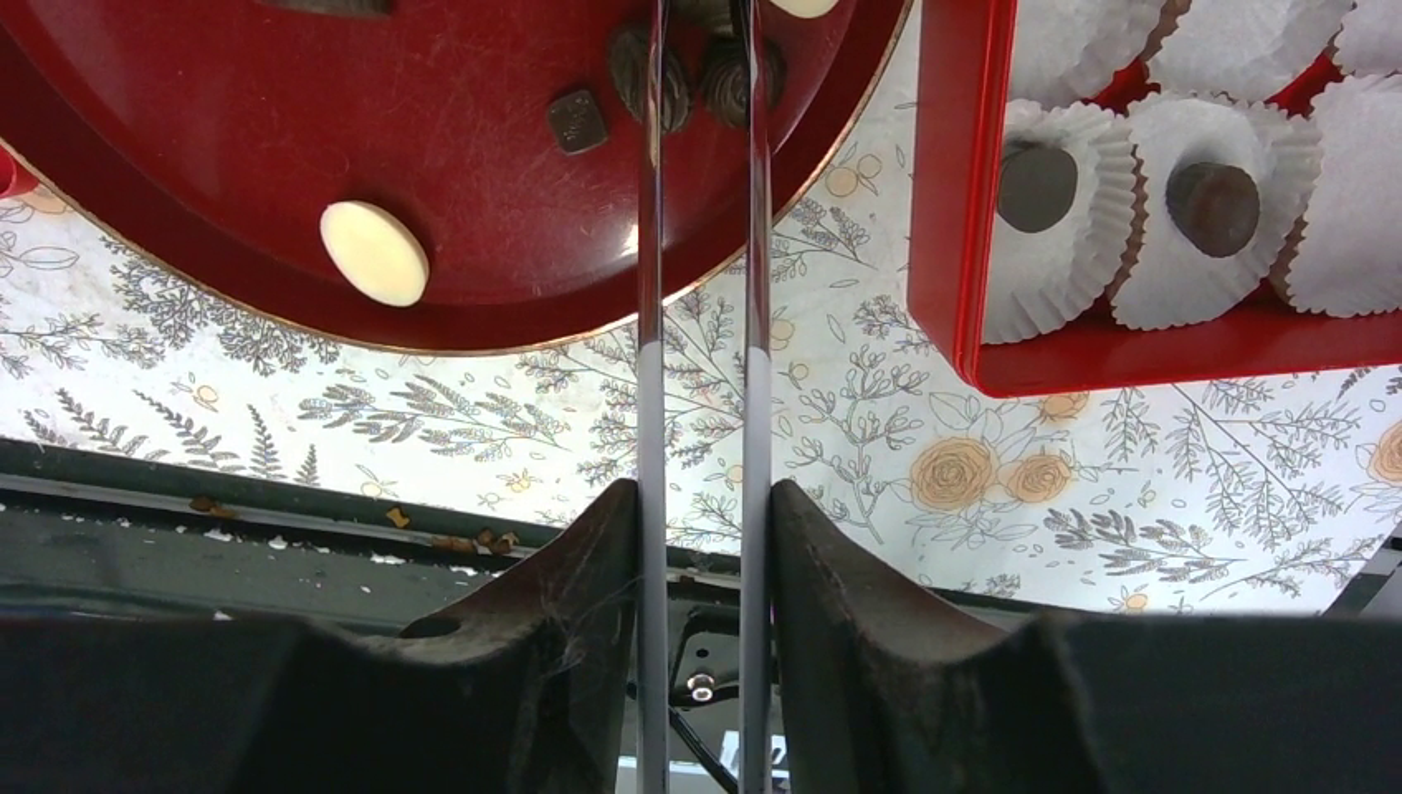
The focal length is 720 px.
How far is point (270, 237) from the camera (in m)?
0.254
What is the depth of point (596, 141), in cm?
23.7
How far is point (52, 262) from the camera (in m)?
0.259
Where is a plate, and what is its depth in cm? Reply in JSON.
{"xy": [217, 114], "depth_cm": 23.4}
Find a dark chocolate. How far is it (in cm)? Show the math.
Pixel: (1214, 197)
Edges: (1213, 164), (1213, 257)
Span in pixels = 257 - 164 = 93 px
True span ≈ 3.3 cm
Distance from the camera = focal length * true span / span in pixels = 720 * 3.3 / 93 = 25.5 cm
